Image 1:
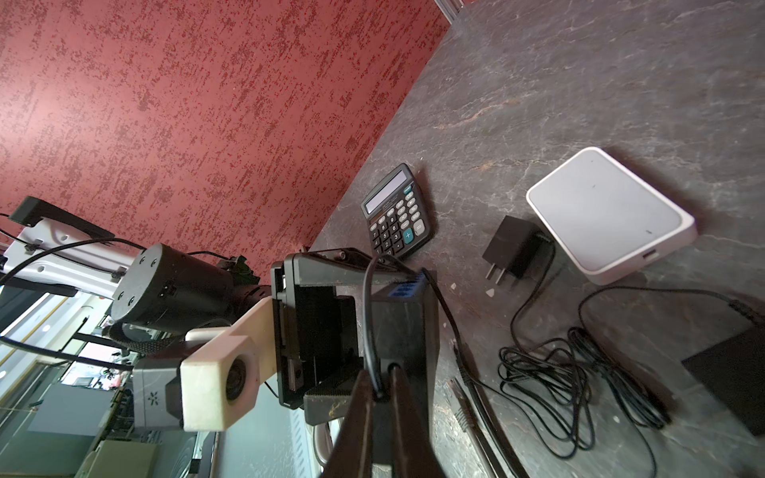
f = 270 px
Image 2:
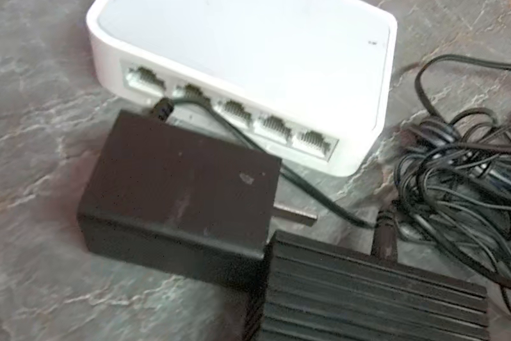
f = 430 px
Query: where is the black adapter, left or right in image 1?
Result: Right.
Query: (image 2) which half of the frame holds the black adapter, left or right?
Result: Left.
